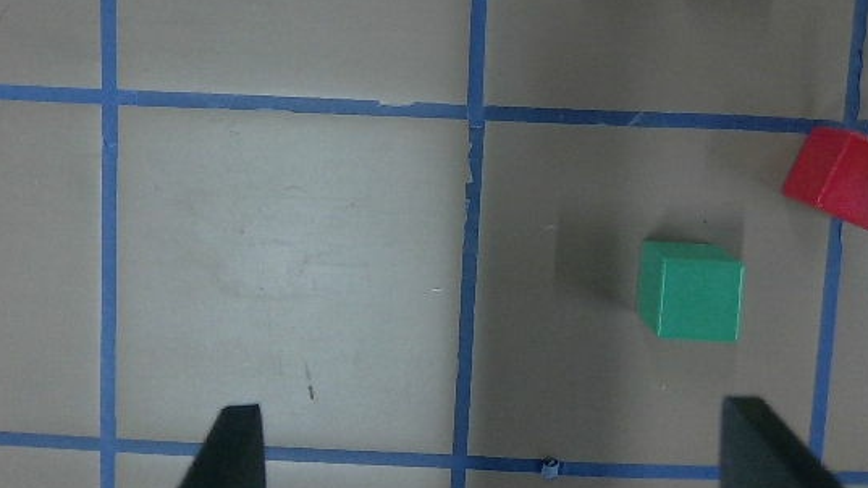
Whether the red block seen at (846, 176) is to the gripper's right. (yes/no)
yes

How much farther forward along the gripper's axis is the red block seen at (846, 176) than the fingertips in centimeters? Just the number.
28.4

